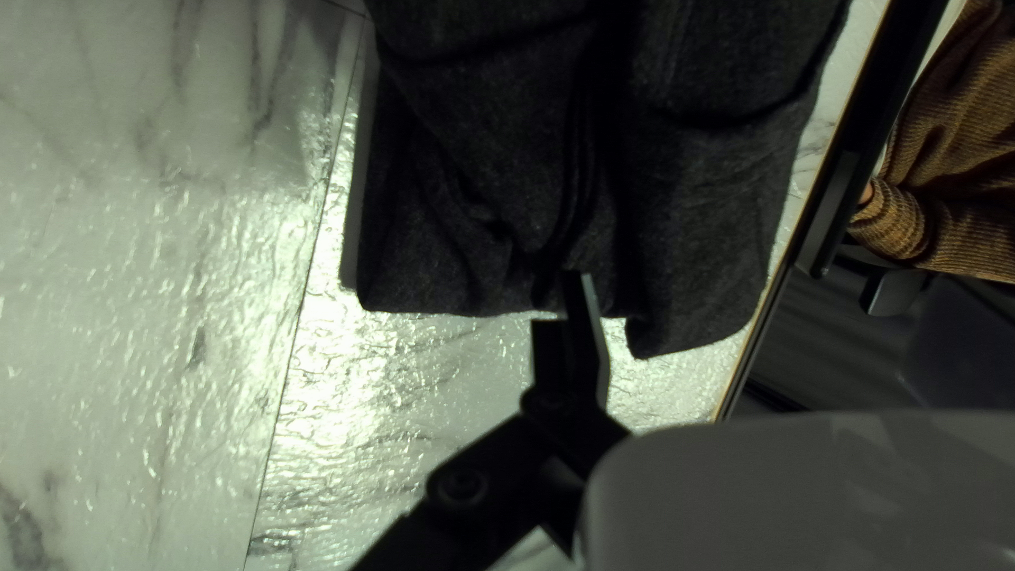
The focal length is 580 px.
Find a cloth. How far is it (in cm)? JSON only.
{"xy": [590, 123], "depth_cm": 17.0}
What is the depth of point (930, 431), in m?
0.079
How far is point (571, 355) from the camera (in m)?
0.115
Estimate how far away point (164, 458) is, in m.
0.184
